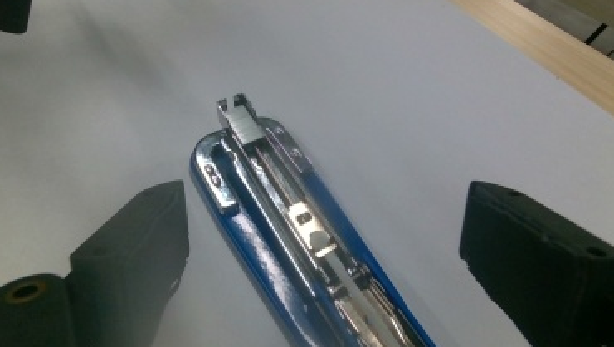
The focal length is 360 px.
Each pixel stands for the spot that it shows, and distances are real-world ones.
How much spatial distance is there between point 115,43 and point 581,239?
293 millimetres

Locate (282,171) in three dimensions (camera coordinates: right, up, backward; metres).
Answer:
(-0.011, 0.001, -0.169)

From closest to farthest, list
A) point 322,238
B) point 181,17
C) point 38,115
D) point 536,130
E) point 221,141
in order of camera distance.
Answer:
point 322,238
point 221,141
point 38,115
point 536,130
point 181,17

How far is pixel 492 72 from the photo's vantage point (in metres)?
0.27

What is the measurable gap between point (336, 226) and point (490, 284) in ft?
0.28

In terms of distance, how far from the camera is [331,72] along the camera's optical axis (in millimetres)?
259

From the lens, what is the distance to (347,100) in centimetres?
24.3

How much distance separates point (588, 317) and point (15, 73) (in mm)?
314

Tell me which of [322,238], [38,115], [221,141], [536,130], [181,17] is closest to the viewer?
[322,238]

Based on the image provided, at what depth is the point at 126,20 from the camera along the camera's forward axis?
27.8 centimetres

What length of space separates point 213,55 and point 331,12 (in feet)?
0.36

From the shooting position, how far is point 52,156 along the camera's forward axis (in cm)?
19.8

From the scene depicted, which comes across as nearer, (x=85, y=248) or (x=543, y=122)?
(x=85, y=248)

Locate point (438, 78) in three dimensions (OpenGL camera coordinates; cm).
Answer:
(9.4, 6.8, -26.3)

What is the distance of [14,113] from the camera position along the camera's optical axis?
0.21 metres

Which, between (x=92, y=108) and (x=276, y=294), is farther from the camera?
(x=92, y=108)

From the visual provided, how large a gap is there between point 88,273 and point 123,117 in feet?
0.60

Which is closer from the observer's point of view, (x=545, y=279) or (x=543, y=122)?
(x=545, y=279)

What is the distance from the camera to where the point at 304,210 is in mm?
159

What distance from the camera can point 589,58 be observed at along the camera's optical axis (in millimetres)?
327

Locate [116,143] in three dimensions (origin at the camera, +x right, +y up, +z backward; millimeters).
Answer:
(-112, 18, -207)

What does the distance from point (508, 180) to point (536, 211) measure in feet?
0.48

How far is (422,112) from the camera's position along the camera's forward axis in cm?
24.1
